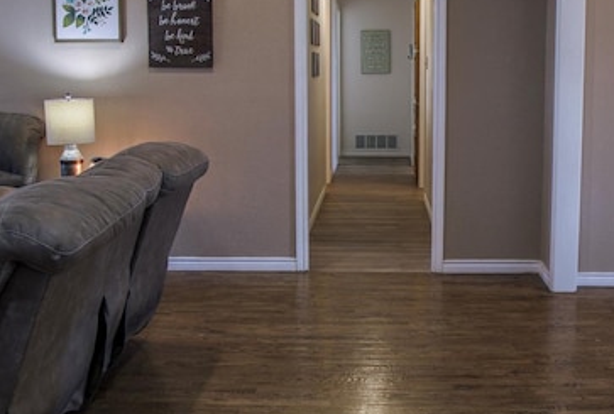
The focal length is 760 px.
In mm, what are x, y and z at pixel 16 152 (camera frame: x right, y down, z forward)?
(-1647, -311, 4456)

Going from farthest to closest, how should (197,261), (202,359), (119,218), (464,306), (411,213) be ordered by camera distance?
(411,213) > (197,261) > (464,306) > (202,359) > (119,218)

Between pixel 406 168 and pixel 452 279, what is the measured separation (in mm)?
5042

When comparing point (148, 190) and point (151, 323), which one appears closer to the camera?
point (148, 190)

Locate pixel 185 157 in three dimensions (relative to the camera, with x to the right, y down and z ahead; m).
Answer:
(-0.48, -0.20, 3.06)

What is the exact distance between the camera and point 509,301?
4.11 meters

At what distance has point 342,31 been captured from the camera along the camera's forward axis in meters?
10.4

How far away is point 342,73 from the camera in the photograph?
34.5 feet

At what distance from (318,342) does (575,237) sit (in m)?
1.64

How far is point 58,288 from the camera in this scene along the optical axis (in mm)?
2145

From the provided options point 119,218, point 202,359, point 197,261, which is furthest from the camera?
point 197,261

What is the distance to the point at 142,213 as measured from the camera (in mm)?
2667

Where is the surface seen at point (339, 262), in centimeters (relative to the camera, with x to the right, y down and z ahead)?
(21, 37, 501)

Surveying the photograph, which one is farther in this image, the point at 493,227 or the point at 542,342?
the point at 493,227

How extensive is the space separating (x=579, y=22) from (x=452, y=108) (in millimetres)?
894

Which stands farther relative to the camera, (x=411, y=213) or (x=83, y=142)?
(x=411, y=213)

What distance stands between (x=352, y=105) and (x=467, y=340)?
7.38 meters

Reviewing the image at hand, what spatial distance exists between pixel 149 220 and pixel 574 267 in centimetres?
246

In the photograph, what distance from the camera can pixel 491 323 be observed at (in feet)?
12.4

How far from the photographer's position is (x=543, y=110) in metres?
4.44

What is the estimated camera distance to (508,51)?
14.5 feet

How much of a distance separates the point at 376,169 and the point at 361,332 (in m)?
5.83
